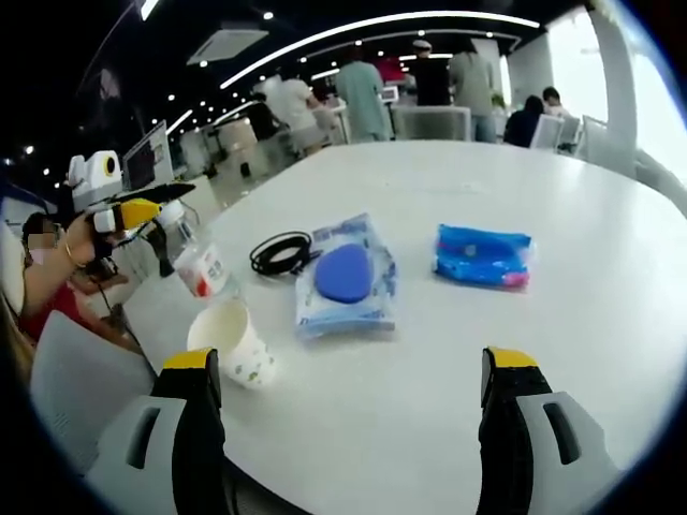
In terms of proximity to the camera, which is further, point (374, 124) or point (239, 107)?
point (239, 107)

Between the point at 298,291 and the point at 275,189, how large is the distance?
1.740 ft

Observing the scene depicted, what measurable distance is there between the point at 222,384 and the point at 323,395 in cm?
12.1

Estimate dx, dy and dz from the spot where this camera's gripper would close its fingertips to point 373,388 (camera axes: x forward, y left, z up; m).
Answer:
(0.049, -0.011, -0.066)

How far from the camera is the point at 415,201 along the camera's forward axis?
44.2cm

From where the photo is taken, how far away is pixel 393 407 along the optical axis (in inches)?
6.24

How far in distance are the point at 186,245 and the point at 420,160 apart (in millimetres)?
688

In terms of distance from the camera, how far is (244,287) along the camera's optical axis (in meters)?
0.330

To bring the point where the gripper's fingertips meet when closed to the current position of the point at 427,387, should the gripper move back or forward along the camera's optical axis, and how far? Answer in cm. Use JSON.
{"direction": "forward", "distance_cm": 3.8}

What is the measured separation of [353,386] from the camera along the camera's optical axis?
182 mm

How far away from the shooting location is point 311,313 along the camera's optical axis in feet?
0.807

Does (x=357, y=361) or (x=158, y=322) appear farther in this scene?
(x=158, y=322)

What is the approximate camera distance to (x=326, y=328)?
21.8 cm

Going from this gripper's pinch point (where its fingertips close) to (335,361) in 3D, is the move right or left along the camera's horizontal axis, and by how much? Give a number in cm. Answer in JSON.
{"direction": "left", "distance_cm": 2.4}

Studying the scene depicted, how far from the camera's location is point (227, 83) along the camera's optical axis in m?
3.593

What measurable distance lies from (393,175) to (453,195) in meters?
0.205

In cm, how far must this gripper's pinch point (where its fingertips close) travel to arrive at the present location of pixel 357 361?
9.1

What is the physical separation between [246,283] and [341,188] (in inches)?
14.10

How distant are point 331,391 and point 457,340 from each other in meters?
0.131

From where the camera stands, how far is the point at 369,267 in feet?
0.981

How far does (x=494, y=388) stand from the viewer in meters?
0.063

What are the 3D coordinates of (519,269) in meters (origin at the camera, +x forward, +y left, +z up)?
(0.220, -0.208, -0.020)

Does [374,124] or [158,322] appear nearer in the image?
[158,322]

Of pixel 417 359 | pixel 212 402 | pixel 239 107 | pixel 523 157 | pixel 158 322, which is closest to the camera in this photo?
pixel 212 402

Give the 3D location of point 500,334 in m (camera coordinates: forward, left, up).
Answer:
(0.184, -0.156, -0.083)

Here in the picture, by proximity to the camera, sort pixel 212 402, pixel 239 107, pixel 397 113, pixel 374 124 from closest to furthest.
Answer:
pixel 212 402 < pixel 397 113 < pixel 374 124 < pixel 239 107

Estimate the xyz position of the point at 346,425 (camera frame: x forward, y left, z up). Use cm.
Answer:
(15.2, 0.2, -14.5)
